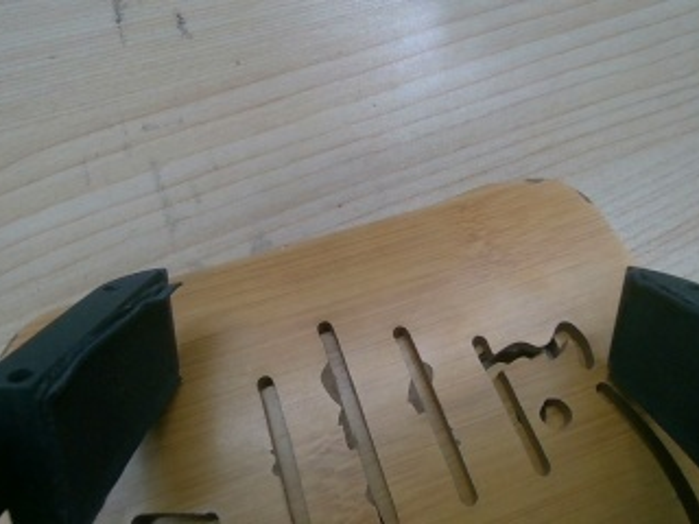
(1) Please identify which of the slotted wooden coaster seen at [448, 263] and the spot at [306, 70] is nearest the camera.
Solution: The slotted wooden coaster seen at [448, 263]
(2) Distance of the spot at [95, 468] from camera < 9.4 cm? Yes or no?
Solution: Yes
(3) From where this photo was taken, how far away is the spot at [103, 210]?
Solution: 12.9 cm
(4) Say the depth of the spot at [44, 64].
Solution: 15.8 cm
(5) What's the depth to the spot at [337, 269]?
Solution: 11.2 cm
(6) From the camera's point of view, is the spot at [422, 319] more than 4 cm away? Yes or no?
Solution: Yes
